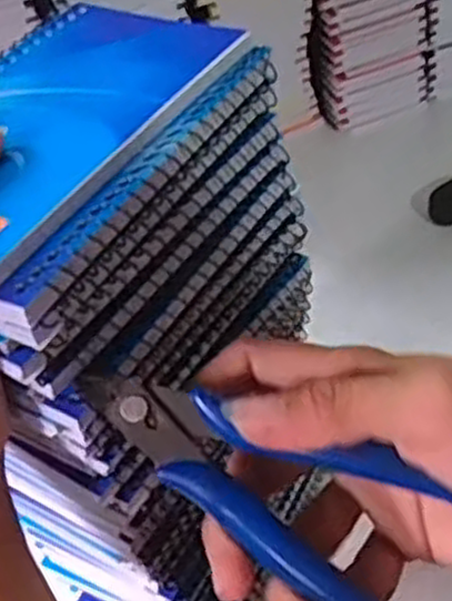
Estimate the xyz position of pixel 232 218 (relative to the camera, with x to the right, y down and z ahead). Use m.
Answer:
(0.002, -0.028, 0.278)

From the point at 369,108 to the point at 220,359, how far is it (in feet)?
1.60

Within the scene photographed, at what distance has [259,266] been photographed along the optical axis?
11.88 inches

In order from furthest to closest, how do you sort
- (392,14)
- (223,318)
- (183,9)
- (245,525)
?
1. (392,14)
2. (183,9)
3. (223,318)
4. (245,525)

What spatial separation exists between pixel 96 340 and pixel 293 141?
1.603 feet

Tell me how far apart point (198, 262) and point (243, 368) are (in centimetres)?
4.1

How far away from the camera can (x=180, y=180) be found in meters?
0.24

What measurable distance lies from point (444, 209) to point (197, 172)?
1.278 feet

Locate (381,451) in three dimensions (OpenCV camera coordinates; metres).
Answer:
(0.044, 0.043, 0.227)

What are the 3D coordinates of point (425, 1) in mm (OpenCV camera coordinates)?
(163, -245, 635)

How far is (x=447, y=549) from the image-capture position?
253 millimetres

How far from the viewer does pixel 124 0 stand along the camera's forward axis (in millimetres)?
543

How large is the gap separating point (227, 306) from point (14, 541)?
0.340 feet

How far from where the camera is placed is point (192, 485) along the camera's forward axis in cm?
23.4

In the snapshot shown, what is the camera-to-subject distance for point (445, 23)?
653 millimetres

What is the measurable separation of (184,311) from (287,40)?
41.9 centimetres

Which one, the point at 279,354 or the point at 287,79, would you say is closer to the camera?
the point at 279,354

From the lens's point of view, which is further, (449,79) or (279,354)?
(449,79)

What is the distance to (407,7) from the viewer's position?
637 mm

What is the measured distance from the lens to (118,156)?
23.7 cm

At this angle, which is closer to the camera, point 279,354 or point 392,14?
point 279,354

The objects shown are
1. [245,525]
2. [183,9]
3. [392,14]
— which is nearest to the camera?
[245,525]

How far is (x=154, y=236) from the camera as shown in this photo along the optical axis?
247 millimetres
